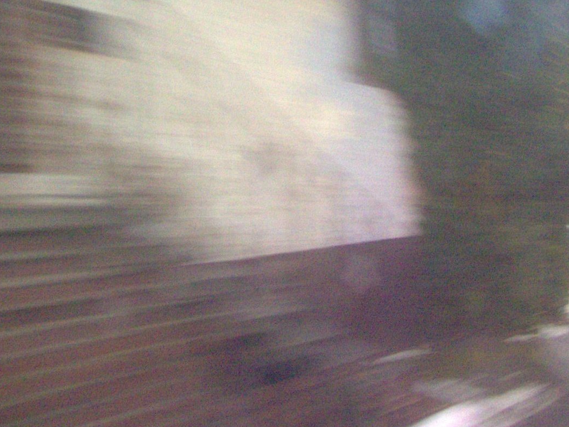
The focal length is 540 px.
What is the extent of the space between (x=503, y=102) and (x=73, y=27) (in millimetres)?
4449

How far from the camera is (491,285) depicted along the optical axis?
583 cm

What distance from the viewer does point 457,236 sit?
535 cm

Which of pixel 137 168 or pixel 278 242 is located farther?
pixel 278 242

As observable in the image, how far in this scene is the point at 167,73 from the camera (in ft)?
12.3

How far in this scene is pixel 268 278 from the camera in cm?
418

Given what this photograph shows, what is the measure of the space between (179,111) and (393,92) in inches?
90.0

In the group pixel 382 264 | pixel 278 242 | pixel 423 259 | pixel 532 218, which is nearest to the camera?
pixel 278 242

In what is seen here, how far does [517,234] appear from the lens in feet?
18.3

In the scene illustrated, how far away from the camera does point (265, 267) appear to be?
4178 millimetres

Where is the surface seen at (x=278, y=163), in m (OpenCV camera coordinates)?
(-0.05, -0.39, 4.37)

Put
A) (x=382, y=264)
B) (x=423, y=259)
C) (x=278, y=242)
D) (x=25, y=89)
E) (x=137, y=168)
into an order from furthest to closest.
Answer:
1. (x=423, y=259)
2. (x=382, y=264)
3. (x=278, y=242)
4. (x=137, y=168)
5. (x=25, y=89)

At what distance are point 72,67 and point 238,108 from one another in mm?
1250

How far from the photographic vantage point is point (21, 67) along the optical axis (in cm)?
317

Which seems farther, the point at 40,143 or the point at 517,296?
the point at 517,296

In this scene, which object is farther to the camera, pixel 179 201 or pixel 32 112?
pixel 179 201

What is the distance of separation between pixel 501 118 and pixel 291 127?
2.33m

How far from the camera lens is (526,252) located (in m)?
5.58

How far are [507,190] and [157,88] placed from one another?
12.4 ft

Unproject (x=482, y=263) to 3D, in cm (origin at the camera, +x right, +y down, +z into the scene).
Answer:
(204, 50, 553)

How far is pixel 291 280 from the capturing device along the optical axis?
444cm

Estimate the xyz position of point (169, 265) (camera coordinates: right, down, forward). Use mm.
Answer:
(-657, 287, 3098)

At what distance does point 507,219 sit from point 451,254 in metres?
0.77
